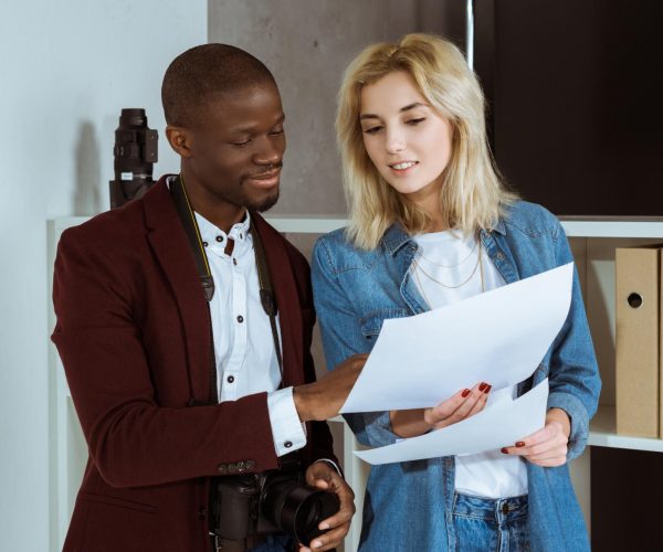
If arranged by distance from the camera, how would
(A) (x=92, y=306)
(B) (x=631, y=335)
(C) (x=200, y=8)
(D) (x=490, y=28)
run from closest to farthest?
(A) (x=92, y=306)
(B) (x=631, y=335)
(C) (x=200, y=8)
(D) (x=490, y=28)

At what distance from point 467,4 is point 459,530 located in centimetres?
191

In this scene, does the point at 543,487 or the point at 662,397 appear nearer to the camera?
the point at 543,487

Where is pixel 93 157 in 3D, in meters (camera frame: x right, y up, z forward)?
(-0.54, 0.27, 2.32)

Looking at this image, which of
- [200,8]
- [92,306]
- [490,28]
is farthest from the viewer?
[490,28]

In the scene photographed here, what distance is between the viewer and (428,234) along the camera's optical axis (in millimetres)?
1617

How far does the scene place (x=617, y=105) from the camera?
3088 mm

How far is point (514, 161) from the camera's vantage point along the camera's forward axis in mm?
3299

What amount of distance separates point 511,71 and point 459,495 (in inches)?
82.3

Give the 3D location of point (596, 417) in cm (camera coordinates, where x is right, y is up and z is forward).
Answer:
(54, -29, 208)

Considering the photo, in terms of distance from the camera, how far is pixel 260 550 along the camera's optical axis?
148 centimetres

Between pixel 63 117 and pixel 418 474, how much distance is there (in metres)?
1.17

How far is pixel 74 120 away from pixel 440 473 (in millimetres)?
1212

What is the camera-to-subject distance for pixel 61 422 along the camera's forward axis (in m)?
2.21

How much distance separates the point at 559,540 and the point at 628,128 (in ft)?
6.08

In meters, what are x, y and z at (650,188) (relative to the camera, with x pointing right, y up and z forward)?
(0.95, 0.26, 3.02)

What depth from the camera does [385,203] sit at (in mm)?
1646

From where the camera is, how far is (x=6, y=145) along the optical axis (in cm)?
202

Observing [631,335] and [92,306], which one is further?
[631,335]

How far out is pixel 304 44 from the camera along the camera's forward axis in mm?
3373

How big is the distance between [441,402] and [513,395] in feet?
0.68

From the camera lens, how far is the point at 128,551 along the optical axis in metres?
1.40

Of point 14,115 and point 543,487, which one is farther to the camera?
point 14,115
